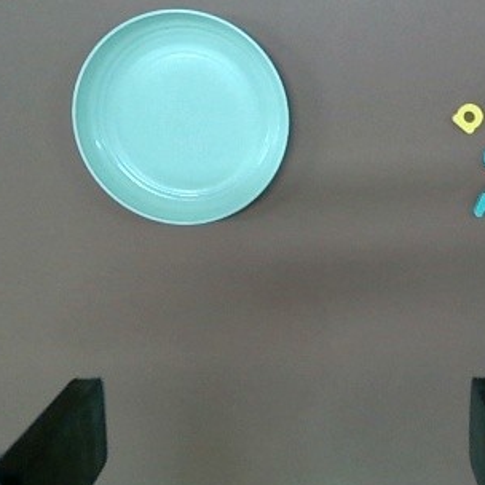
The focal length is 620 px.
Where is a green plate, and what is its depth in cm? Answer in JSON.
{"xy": [181, 106], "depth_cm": 58.0}
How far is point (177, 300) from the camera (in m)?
0.624
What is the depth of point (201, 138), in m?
0.585
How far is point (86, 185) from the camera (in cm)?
60.0
